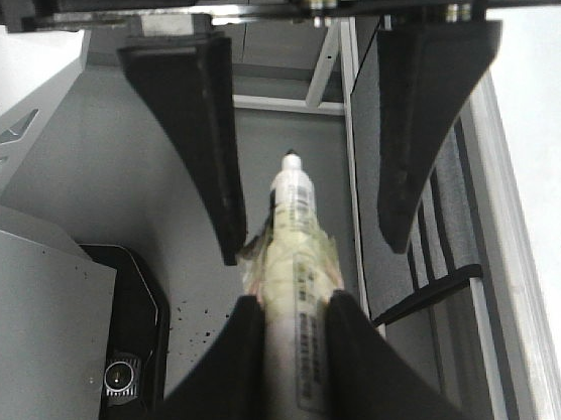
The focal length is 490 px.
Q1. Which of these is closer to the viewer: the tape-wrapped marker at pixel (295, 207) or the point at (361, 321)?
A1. The point at (361, 321), I think.

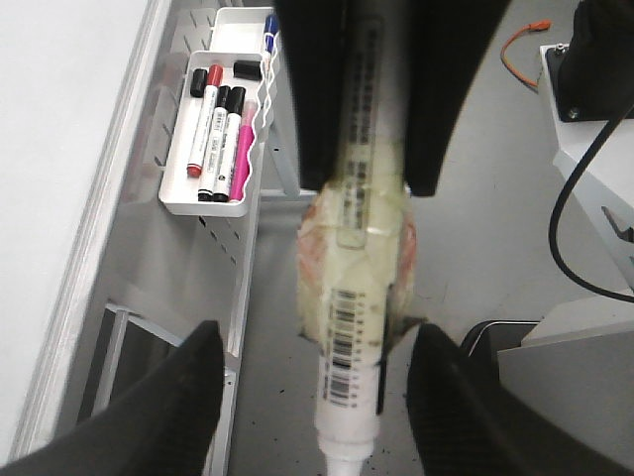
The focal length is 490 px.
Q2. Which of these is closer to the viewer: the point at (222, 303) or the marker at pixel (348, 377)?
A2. The marker at pixel (348, 377), I think.

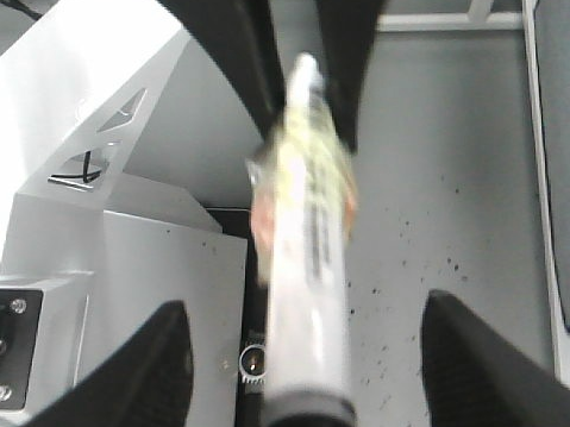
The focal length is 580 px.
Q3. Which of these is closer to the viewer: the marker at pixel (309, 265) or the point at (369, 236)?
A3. The marker at pixel (309, 265), I think.

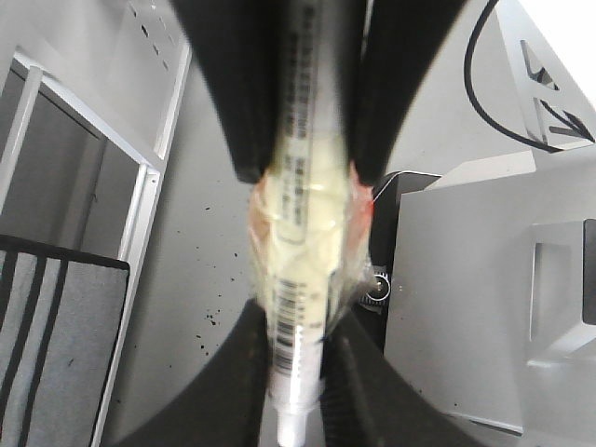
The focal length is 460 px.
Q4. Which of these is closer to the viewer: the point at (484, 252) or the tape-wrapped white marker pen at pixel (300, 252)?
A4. The tape-wrapped white marker pen at pixel (300, 252), I think.

